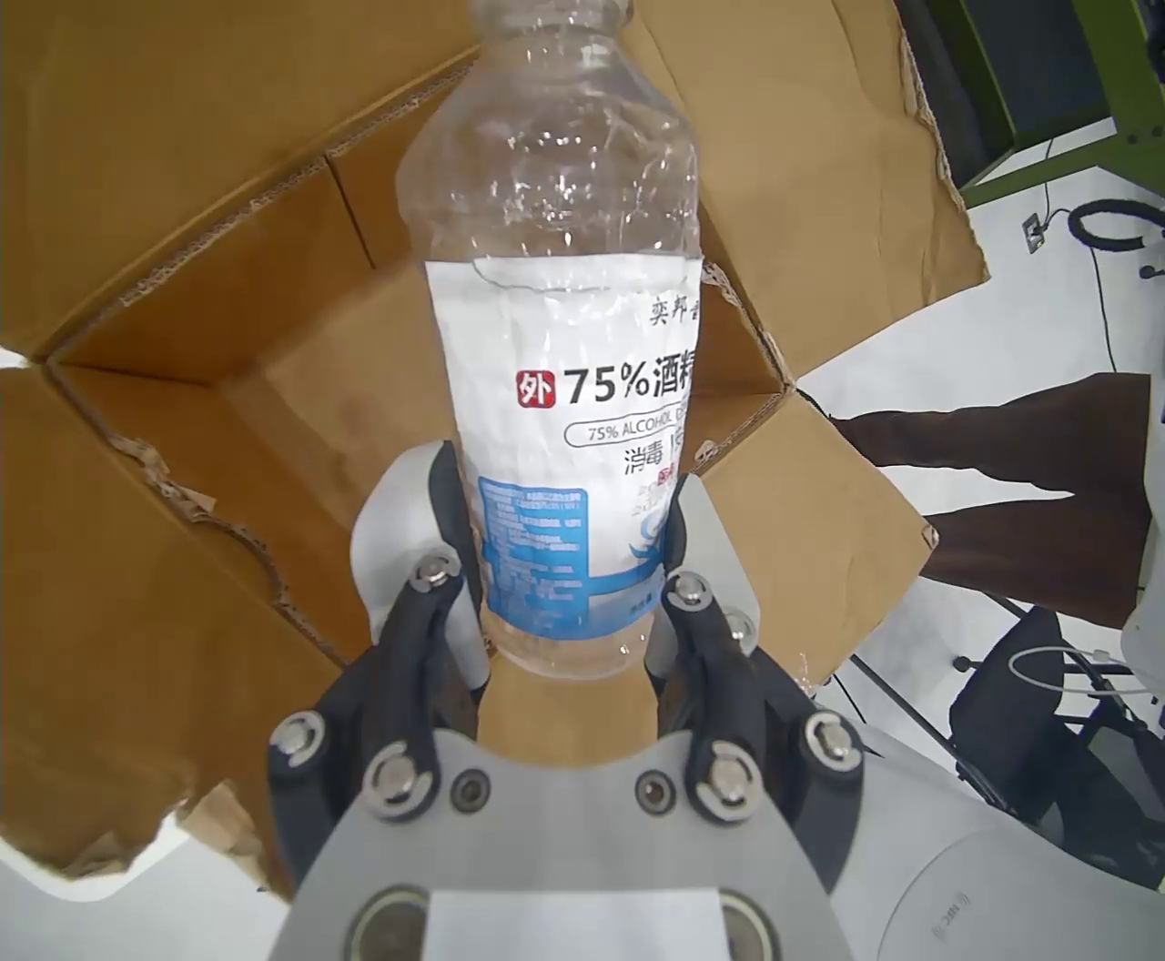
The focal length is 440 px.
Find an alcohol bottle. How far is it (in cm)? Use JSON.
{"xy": [554, 272], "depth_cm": 7.6}
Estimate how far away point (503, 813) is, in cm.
5.6
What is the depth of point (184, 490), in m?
0.20
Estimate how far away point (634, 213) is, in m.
0.08
